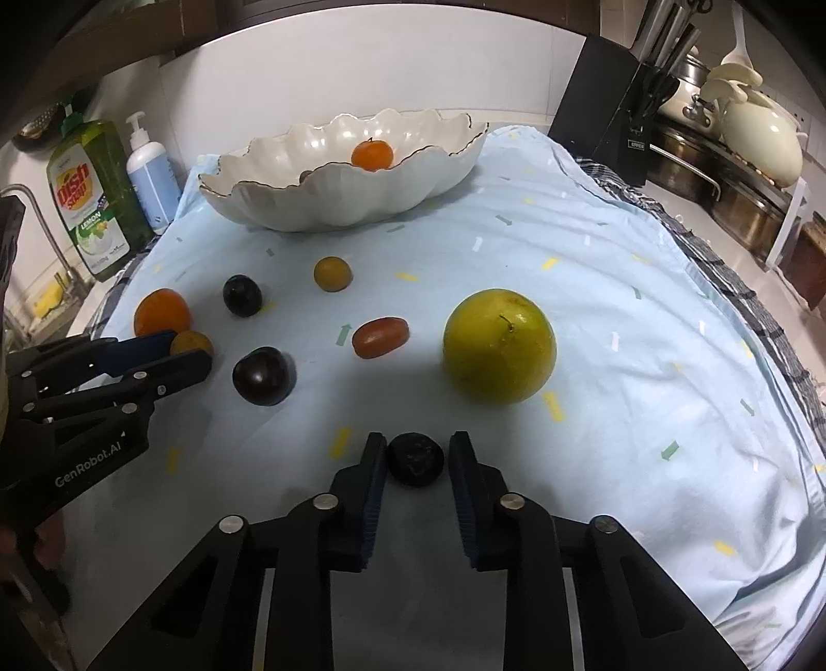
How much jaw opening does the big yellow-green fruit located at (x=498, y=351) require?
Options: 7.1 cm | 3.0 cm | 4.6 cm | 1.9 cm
4.6 cm
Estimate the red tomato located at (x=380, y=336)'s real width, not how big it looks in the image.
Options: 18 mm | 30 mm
18 mm
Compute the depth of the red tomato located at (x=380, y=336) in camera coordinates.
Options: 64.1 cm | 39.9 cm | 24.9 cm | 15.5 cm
15.5 cm
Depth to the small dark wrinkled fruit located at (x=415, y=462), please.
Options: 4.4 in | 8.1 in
4.4 in
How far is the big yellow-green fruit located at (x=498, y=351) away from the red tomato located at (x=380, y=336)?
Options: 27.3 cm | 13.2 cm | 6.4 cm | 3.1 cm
6.4 cm
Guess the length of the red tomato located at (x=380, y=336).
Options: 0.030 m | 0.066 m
0.030 m
